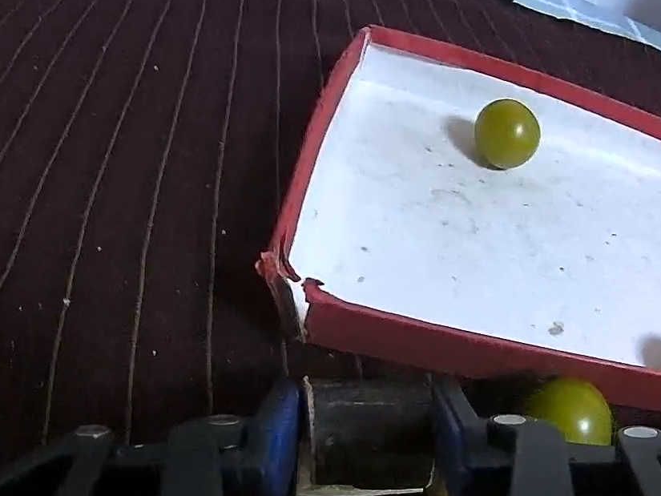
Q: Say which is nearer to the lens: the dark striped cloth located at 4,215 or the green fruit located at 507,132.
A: dark striped cloth
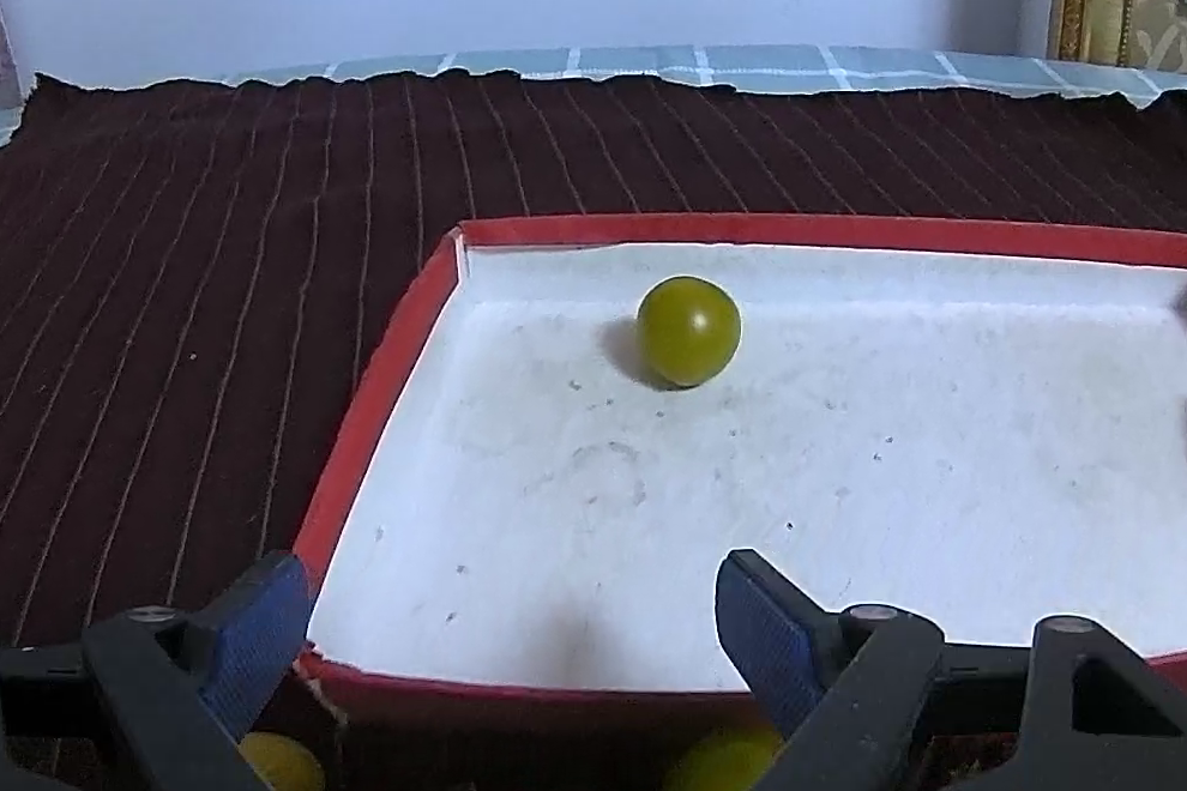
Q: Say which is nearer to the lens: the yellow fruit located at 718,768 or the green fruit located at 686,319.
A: yellow fruit
